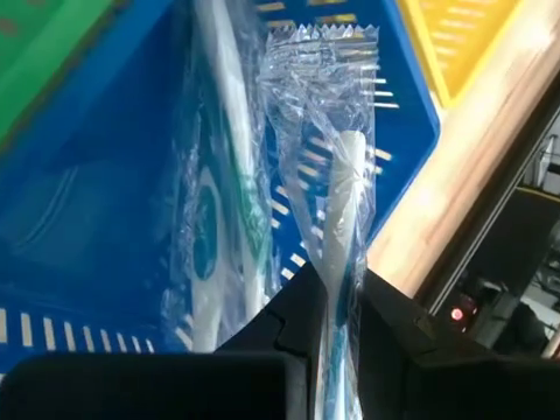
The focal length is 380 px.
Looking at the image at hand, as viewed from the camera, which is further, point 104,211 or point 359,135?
point 104,211

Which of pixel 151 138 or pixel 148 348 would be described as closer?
pixel 151 138

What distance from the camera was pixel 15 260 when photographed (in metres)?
0.12

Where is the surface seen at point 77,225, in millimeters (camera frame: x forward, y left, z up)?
(129, 67, -5)

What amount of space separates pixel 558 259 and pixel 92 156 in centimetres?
274.2

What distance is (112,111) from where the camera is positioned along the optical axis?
0.12 meters

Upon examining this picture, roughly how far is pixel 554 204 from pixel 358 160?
2.56 metres

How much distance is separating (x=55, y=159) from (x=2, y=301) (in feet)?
0.15

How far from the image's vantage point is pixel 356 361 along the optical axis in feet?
0.29

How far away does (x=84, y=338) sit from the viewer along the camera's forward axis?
0.14 meters

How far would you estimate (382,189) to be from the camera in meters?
0.15

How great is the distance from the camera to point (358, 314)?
8.6 centimetres

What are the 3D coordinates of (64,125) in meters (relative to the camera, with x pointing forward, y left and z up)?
(0.067, 0.037, 0.015)

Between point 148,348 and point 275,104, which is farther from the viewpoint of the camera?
point 148,348

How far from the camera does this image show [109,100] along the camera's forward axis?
119 millimetres

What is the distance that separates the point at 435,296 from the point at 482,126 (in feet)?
0.52

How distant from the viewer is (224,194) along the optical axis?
0.11 m

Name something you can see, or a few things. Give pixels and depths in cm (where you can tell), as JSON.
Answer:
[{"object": "blue basket", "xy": [72, 233], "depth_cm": 12.9}, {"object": "clear wrapper", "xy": [341, 186]}]
